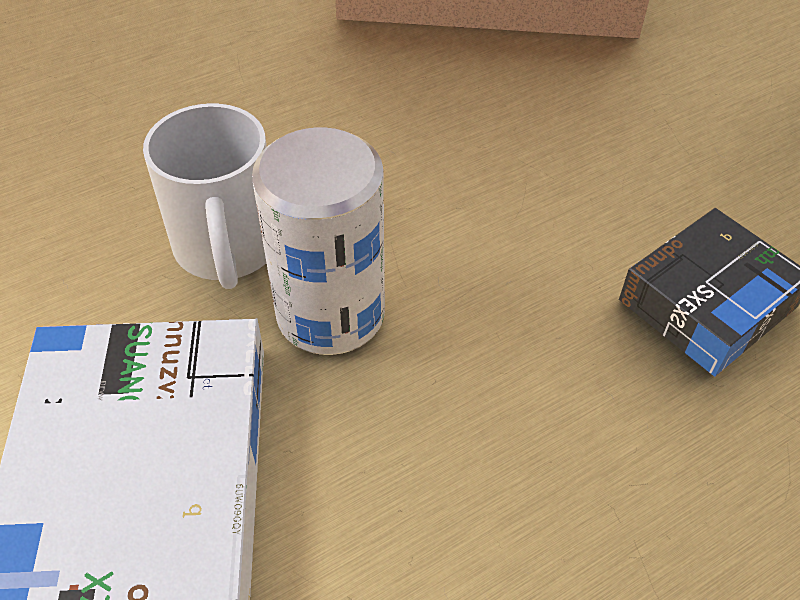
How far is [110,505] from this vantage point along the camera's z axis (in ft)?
1.35

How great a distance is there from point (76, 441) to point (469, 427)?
206 mm

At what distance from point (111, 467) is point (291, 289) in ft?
0.42

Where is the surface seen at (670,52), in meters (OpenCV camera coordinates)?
(0.219, -0.200, 0.698)

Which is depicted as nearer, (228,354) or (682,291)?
(228,354)

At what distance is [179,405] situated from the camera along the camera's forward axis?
1.466ft

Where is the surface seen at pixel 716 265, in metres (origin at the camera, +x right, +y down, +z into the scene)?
(0.188, -0.021, 0.514)

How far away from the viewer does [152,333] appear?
0.48 metres

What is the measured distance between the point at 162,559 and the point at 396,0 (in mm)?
488

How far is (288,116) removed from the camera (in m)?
0.64

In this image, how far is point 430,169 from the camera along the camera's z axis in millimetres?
609

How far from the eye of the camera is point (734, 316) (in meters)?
0.49

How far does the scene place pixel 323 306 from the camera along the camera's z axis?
468mm

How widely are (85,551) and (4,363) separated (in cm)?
15.7

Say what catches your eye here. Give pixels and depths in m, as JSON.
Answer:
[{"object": "mug", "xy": [195, 203], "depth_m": 0.491}]

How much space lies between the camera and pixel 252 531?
0.43 metres

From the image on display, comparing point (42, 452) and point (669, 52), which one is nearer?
point (42, 452)

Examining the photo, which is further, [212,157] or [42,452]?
[212,157]
